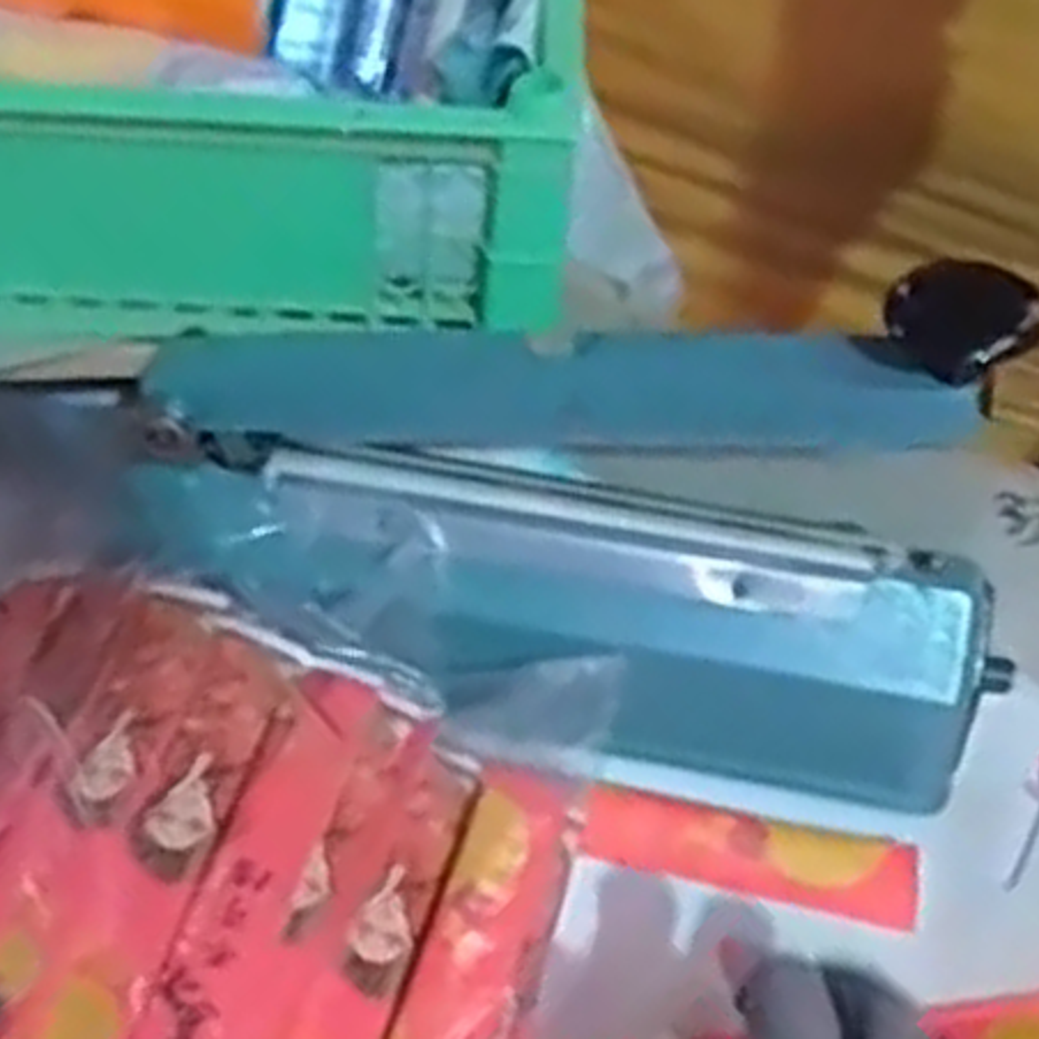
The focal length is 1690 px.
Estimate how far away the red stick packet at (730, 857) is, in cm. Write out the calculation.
Edge pixels: (584, 813), (919, 891)
Physical size ≈ 11.5 cm
Apparent size = √((919 − 584)² + (891 − 813)²) = 344 px
Distance = focal length × physical size ÷ apparent size = 1690 × 11.5 ÷ 344 = 56.5 cm
